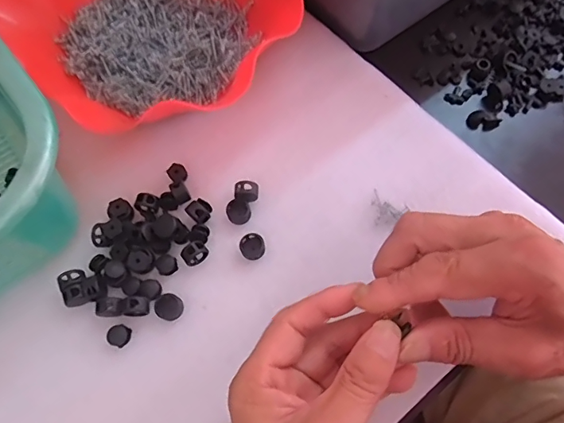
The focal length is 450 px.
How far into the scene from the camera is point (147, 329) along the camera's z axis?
301mm

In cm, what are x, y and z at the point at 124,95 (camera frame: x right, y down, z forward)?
(-12.0, -8.8, 34.8)

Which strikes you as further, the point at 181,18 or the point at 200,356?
the point at 181,18

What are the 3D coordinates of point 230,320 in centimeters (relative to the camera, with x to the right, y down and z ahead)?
(-3.4, 7.2, 30.3)

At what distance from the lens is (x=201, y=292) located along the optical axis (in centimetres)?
30.9

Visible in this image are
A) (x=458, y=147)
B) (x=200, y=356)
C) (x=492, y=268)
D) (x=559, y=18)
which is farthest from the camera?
(x=559, y=18)

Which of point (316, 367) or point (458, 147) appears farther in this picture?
point (458, 147)

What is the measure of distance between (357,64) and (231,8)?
0.12 m

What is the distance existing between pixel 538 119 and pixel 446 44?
0.322 feet

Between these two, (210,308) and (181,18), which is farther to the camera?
(181,18)

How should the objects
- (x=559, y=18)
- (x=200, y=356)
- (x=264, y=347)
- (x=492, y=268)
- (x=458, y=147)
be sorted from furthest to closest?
(x=559, y=18)
(x=458, y=147)
(x=200, y=356)
(x=264, y=347)
(x=492, y=268)

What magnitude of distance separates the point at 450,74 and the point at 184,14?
0.756 feet

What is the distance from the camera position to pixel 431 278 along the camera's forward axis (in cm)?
20.7

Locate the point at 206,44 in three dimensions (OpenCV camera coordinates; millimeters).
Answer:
(-60, -133, 360)

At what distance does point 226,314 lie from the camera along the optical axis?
0.30 meters

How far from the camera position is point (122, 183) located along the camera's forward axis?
33.6 cm

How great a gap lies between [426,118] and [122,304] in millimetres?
256

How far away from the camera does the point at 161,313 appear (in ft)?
0.98

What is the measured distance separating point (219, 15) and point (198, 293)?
0.23 m

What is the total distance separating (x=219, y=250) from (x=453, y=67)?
24.0cm

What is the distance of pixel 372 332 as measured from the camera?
0.711ft

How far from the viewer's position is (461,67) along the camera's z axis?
37.4cm

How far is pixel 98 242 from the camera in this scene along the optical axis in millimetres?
318
